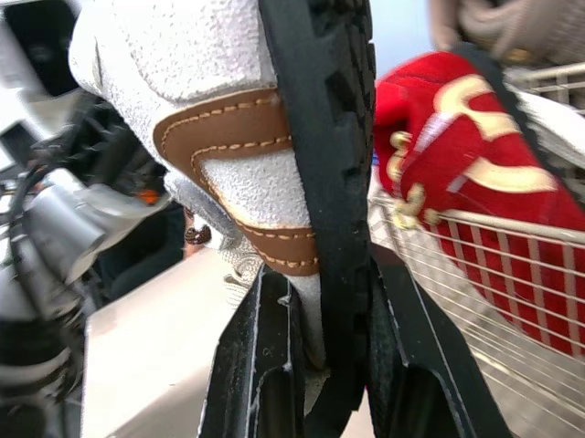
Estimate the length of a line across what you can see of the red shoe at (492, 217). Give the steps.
True span ≈ 16.0 cm
Opposite edges: (403, 66), (573, 354)
Span in the image = √((573 − 403)² + (354 − 66)²) = 334 px
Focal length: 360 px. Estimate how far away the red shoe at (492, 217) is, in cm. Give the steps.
Depth = focal length × true span / span in the image = 360 × 16.0 / 334 = 17.2 cm
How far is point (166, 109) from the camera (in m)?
0.06
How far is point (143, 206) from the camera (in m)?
0.18
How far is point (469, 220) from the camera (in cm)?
16.8
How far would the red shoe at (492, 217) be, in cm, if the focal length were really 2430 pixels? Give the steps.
Depth = focal length × true span / span in the image = 2430 × 16.0 / 334 = 116.4 cm
